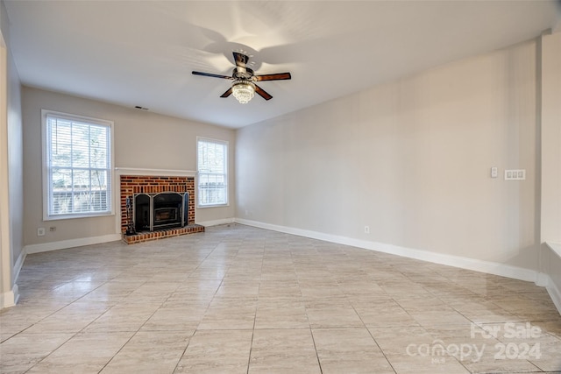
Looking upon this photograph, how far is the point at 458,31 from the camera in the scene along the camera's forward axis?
2504mm

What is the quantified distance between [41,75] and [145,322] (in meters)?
4.09

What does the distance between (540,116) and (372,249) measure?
2.74m

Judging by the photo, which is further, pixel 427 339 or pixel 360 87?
pixel 360 87

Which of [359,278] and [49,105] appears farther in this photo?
[49,105]

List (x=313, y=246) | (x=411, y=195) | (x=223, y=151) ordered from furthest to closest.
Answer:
(x=223, y=151) > (x=313, y=246) > (x=411, y=195)

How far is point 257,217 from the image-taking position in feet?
20.5

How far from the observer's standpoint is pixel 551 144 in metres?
2.54

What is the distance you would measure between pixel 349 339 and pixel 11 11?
4.26m

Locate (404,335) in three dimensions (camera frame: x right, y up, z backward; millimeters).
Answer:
(962, -1149, -1767)

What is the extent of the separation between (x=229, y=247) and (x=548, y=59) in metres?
5.01

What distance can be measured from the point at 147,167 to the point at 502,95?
20.8 ft

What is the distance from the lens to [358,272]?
3.02m

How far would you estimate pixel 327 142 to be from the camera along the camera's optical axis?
467cm

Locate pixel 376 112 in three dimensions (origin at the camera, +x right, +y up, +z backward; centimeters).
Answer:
(166, 129, -395)

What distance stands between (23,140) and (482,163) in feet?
23.0

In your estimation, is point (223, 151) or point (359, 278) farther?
point (223, 151)

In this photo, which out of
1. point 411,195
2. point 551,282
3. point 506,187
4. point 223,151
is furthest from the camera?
point 223,151

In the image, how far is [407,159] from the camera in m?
3.63

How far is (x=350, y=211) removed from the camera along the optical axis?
4344mm

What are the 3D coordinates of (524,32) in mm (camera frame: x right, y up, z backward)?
(2737, 1729, -2553)

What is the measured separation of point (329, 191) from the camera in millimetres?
4664

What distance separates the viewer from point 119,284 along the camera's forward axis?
8.86 ft
